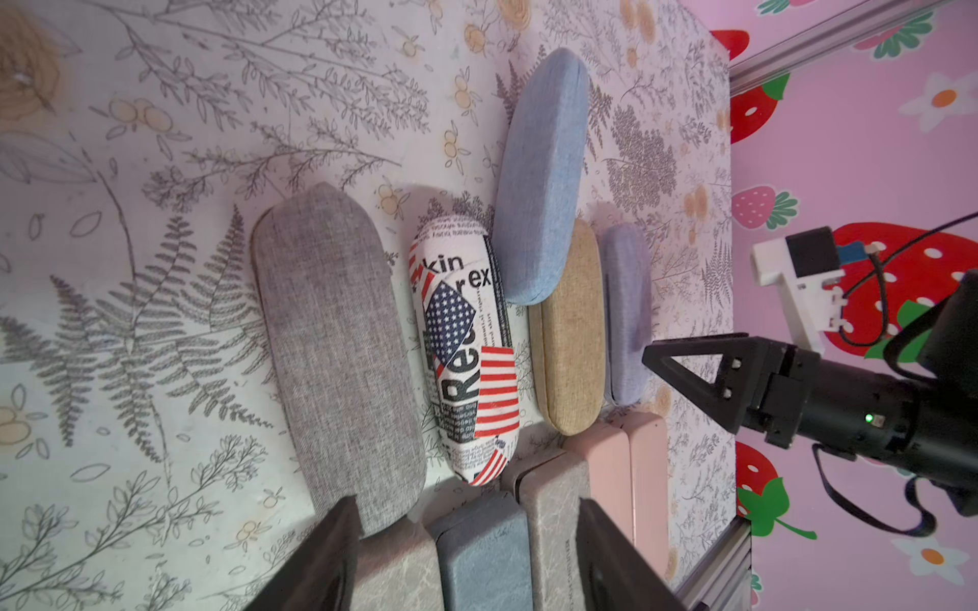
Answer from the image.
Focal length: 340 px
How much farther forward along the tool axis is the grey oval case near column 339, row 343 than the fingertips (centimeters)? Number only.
7.4

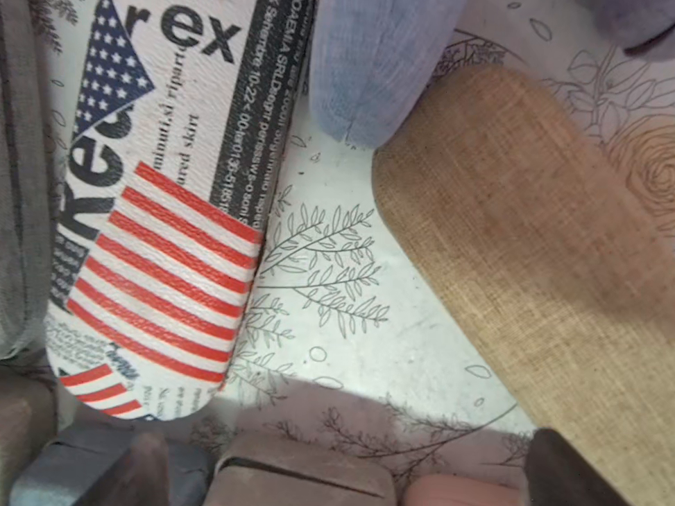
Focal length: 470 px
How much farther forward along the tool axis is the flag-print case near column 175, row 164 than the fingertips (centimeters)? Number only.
6.7

